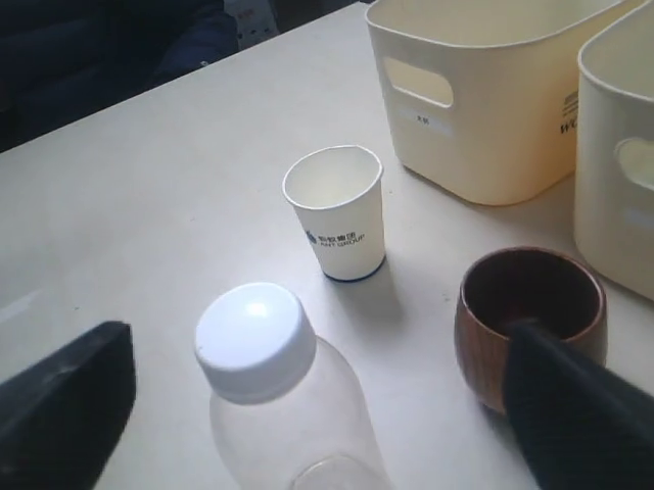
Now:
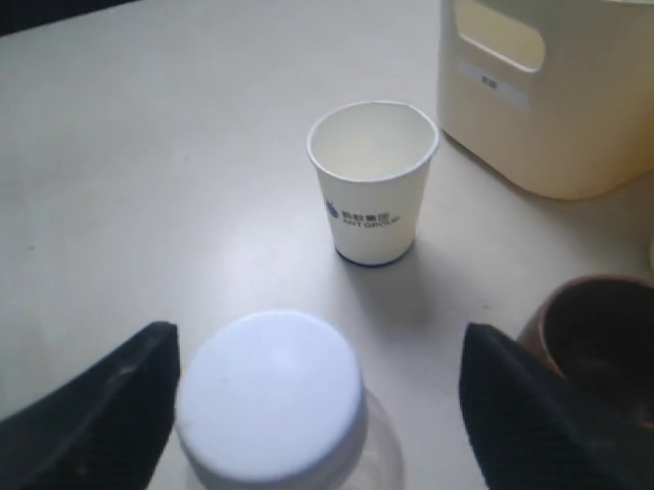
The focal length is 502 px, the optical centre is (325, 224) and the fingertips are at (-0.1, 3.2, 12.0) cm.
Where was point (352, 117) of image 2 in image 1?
[316, 162]
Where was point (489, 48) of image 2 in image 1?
[416, 93]
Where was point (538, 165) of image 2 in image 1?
[472, 180]
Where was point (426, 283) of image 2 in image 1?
[398, 288]
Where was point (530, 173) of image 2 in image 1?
[470, 187]
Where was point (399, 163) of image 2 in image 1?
[355, 191]
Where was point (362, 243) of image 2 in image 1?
[340, 261]
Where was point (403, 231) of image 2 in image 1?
[372, 247]
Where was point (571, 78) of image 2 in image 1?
[475, 107]
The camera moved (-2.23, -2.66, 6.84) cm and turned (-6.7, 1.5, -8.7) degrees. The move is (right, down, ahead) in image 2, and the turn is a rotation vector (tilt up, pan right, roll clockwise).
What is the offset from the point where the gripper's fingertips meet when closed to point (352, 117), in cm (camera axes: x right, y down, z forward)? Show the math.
Match in image 1: (316, 162)
Lens distortion: small
Corrected for the turn = (316, 162) rotated by (6.7, -1.5, 8.7) degrees = (317, 100)
Parallax in x = 317 - 352 = -35 px
Pixels from centre = 317 - 325 = -8 px
Depth = (focal length * move right - pixels from centre * move ahead) / parallax = (502 * (-2.23) - (-8) * 6.84) / (-35) = (-1119.46 - (-54.72)) / (-35) = -1064.74 / (-35) = 30.4 cm
Right of the camera = (x - centre x) * depth / focal length = (352 - 325) * 30.4 / 502 = 1.6 cm
Down from the camera = (y - centre y) * depth / focal length = (117 - 224) * 30.4 / 502 = -6.5 cm
Offset = (right, down, depth) - fingertips = (1.6, -6.5, 30.4) - (-0.1, 3.2, 12.0) = (1.7, -9.7, 18.4) cm
Between the fingers? no
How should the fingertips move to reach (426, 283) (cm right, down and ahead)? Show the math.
Match in image 1: (398, 288)
Lens distortion: small
Corrected for the turn = (398, 288) rotated by (6.7, -1.5, 8.7) degrees = (378, 238)
Parallax in x = 378 - 426 = -48 px
Pixels from centre = 378 - 325 = 53 px
Depth = (focal length * move right - pixels from centre * move ahead) / parallax = (502 * (-2.23) - 53 * 6.84) / (-48) = (-1119.46 - 362.52) / (-48) = -1481.98 / (-48) = 30.9 cm
Right of the camera = (x - centre x) * depth / focal length = (426 - 325) * 30.9 / 502 = 6.2 cm
Down from the camera = (y - centre y) * depth / focal length = (283 - 224) * 30.9 / 502 = 3.6 cm
Offset = (right, down, depth) - fingertips = (6.2, 3.6, 30.9) - (-0.1, 3.2, 12.0) = (6.3, 0.4, 18.9) cm
Between the fingers? no
